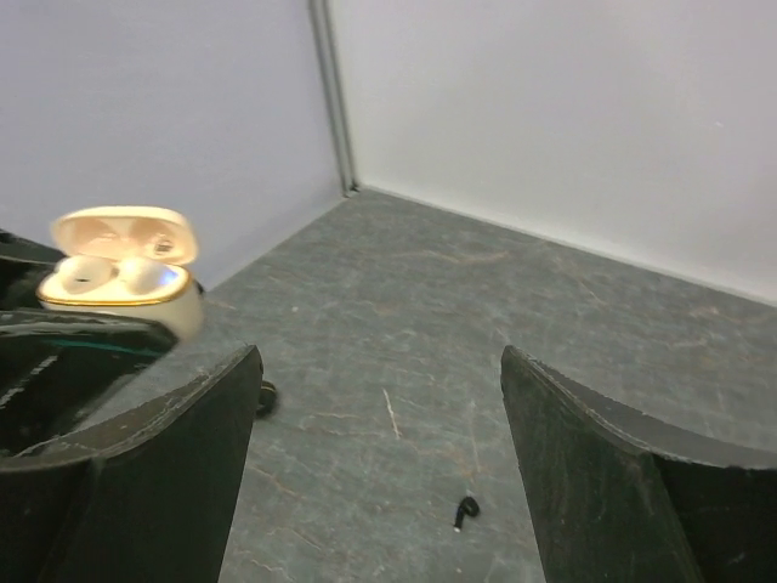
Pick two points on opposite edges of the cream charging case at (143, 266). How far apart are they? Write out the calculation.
Real size ~ 5.2 cm
Endpoints: (60, 248), (193, 278)
Apparent size = sqrt((193 - 60)**2 + (278 - 248)**2) = 136 px
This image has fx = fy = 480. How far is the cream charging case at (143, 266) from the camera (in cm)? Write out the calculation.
Depth = focal length * real size / apparent size = 480 * 5.2 / 136 = 18.4 cm
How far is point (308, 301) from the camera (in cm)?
68.6
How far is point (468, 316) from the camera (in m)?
0.626
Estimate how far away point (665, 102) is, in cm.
56.3
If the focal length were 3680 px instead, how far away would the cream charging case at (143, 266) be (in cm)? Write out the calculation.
Depth = focal length * real size / apparent size = 3680 * 5.2 / 136 = 140.7 cm
